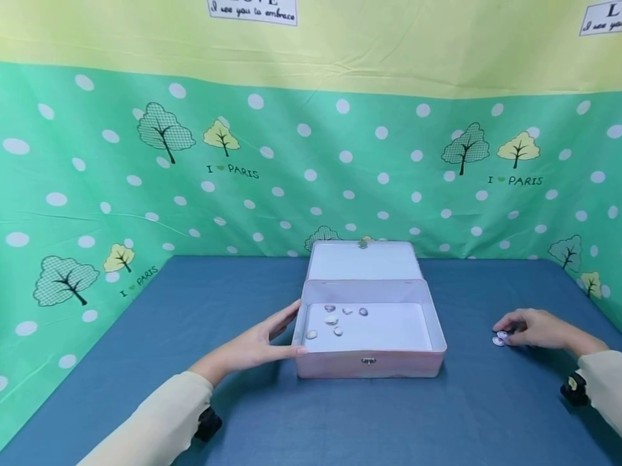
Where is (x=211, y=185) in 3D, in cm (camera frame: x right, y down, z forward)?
(-21.3, -11.5, 70.1)

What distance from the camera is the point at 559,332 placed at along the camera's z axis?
0.415 metres

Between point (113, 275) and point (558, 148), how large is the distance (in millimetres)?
977

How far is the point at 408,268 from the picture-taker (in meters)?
0.631

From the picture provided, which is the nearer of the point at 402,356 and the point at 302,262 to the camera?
the point at 402,356

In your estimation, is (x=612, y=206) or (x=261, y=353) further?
(x=612, y=206)

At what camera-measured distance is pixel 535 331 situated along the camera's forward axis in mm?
449

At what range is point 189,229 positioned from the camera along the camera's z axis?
793 mm

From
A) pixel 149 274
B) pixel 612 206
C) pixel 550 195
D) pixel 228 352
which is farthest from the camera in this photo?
pixel 149 274

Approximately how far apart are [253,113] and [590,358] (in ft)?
2.227

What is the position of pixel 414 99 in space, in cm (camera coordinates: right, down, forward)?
(19.5, -27.9, 54.6)

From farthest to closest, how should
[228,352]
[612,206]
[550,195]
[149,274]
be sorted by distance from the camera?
[149,274] > [550,195] > [612,206] > [228,352]

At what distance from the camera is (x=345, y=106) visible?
1.835 ft

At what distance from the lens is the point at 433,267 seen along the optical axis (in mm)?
721

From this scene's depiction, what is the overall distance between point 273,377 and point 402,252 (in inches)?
15.49

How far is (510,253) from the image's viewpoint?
709mm

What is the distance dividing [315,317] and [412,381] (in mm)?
221

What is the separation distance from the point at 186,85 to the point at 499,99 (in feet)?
1.924

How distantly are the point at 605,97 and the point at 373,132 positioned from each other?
0.425m

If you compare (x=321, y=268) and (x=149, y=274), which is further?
(x=149, y=274)

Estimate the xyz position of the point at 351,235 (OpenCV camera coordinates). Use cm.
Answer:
(10.3, 0.8, 74.7)

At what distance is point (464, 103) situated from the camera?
549 mm

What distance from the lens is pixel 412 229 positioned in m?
0.706
